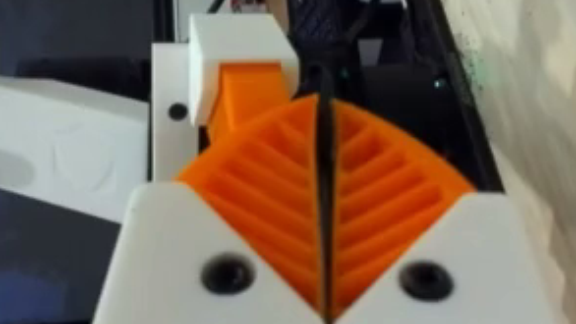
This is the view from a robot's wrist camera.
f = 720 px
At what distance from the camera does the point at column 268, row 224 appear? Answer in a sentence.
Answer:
From the viewpoint of this photo, the point at column 268, row 224 is 15.3 centimeters away.
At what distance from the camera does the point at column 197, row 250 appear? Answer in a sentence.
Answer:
From the viewpoint of this photo, the point at column 197, row 250 is 14.0 centimeters away.
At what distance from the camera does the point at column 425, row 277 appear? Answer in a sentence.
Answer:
From the viewpoint of this photo, the point at column 425, row 277 is 13.3 centimeters away.
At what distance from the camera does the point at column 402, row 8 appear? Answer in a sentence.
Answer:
From the viewpoint of this photo, the point at column 402, row 8 is 59.1 centimeters away.
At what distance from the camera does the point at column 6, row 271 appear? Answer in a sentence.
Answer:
From the viewpoint of this photo, the point at column 6, row 271 is 176.0 centimeters away.
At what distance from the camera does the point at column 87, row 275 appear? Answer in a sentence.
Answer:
From the viewpoint of this photo, the point at column 87, row 275 is 179.2 centimeters away.
